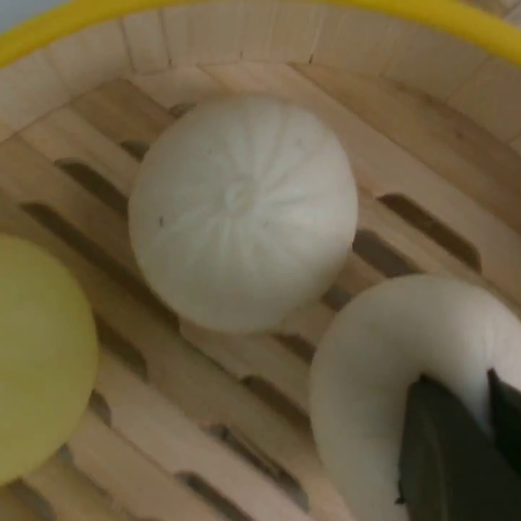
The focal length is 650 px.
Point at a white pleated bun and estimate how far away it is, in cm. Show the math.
Pixel: (427, 326)
Edges: (321, 456), (507, 307)
Size in the image = √((507 - 321)² + (456 - 307)²) = 238 px
Actual size ≈ 4.4 cm
Depth = focal length · actual size / size in the image = 650 · 4.4 / 238 = 12.0 cm
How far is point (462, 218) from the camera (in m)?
0.16
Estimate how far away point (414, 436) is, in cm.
10.2
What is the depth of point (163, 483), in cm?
16.6
